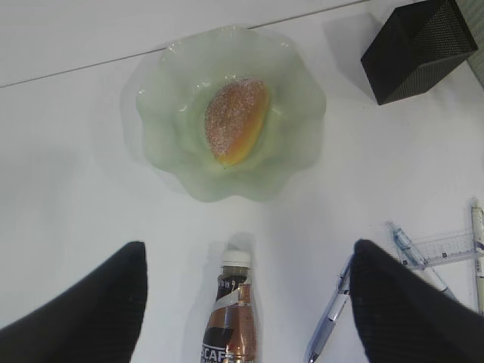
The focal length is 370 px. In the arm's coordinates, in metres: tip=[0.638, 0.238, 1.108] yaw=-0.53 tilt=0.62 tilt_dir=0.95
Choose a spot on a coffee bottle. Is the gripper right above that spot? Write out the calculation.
Coffee bottle: pixel (231, 336)
Going straight down, the gripper lands at: (227, 264)
Offset right in the image ≈ 0.005 m
Offset up in the image ≈ -0.069 m
Image right, in the arm's axes = (cos(yaw), sin(yaw)) = (cos(-0.53), sin(-0.53)) = (0.863, -0.506)
Image up, in the arm's axes = (-sin(yaw), cos(yaw)) = (0.506, 0.863)
Move = offset right × image right + offset up × image up = 0.005 × (0.863, -0.506) + (-0.069) × (0.506, 0.863) = (-0.031, -0.062) m
Goal = tip + move = (0.638, 0.238) + (-0.031, -0.062) = (0.607, 0.176) m
Distance to move = √((-0.031)² + (-0.062)²) = 0.069 m
Lined up (within 0.02 m)? 0.069 ≥ 0.02, so no
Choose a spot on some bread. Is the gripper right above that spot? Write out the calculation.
Bread: pixel (236, 113)
Going straight down, the gripper lands at: (227, 264)
Offset right in the image ≈ 0.005 m
Offset up in the image ≈ 0.163 m
Image right, in the arm's axes = (cos(yaw), sin(yaw)) = (cos(-0.53), sin(-0.53)) = (0.863, -0.506)
Image up, in the arm's axes = (-sin(yaw), cos(yaw)) = (0.506, 0.863)
Move = offset right × image right + offset up × image up = 0.005 × (0.863, -0.506) + 0.163 × (0.506, 0.863) = (0.087, 0.138) m
Goal = tip + move = (0.638, 0.238) + (0.087, 0.138) = (0.725, 0.376) m
Distance to move = √(0.087² + 0.138²) = 0.163 m
Lined up (within 0.02 m)? 0.163 ≥ 0.02, so no
